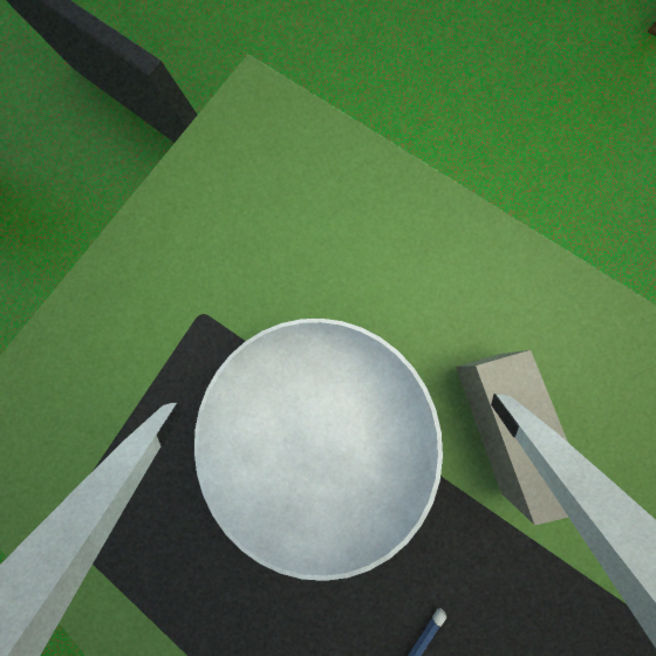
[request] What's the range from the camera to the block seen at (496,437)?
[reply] The camera is 22.2 cm from the block seen at (496,437).
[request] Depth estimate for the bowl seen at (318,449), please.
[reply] Approximately 27.0 cm.
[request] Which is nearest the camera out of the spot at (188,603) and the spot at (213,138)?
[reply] Looks like the spot at (188,603).
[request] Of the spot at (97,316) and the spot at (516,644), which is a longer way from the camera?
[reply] I'd go with the spot at (97,316).
